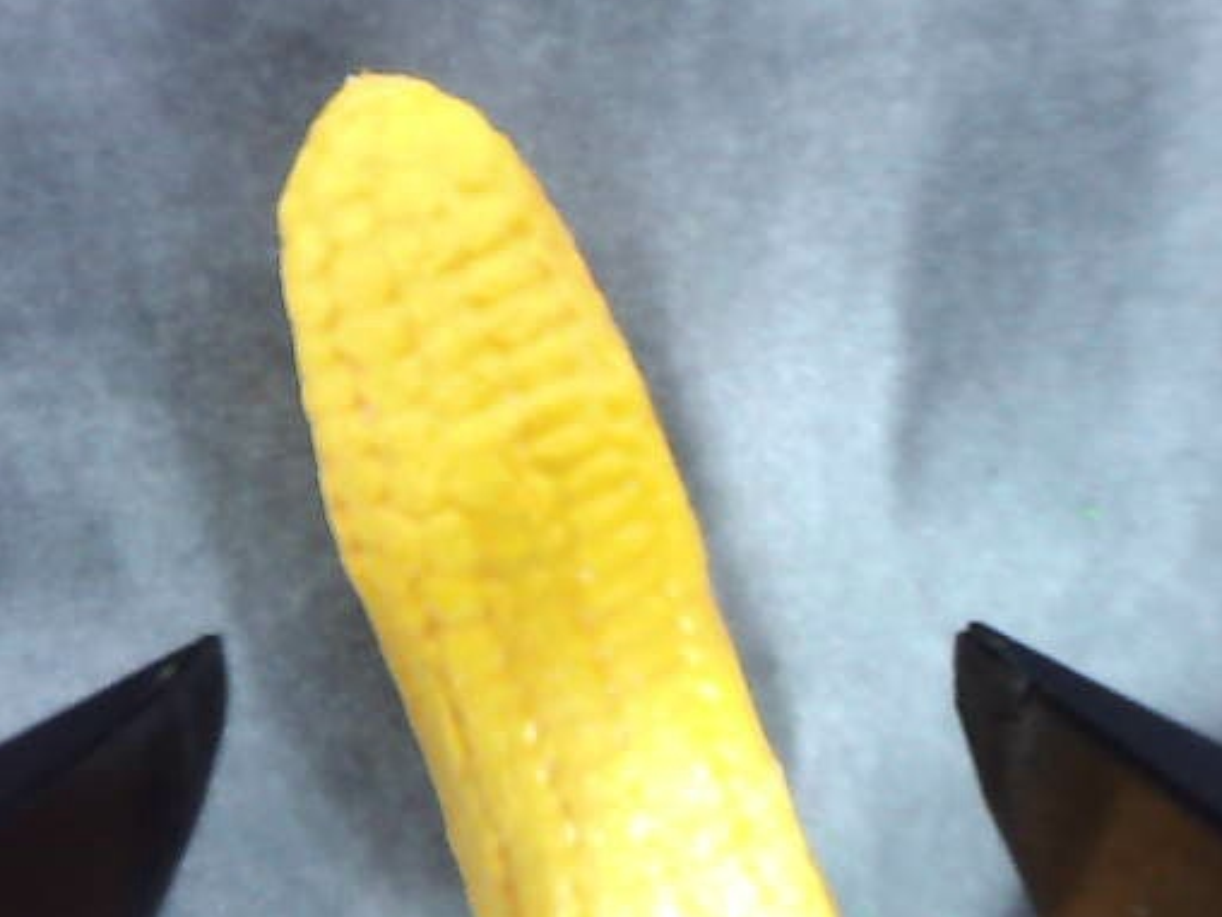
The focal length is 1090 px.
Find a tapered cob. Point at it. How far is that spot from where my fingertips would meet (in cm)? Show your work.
Where the fingertips would meet: pixel (592, 664), depth ≈ 13.3 cm
Tapered cob: pixel (530, 590), depth ≈ 12.0 cm
Forward = object depth - fingertip depth = 12.0 - 13.3 = -1.3 cm
Right of the fingertips ≈ -0.7 cm
Down from the fingertips ≈ -1.1 cm
Straight-line distance = √(forward² + right² + down²) = √((-1.3)² + (-0.7)² + (-1.1)²) = 1.8 cm
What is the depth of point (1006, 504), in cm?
16.8
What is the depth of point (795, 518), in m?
0.164
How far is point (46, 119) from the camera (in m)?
0.139
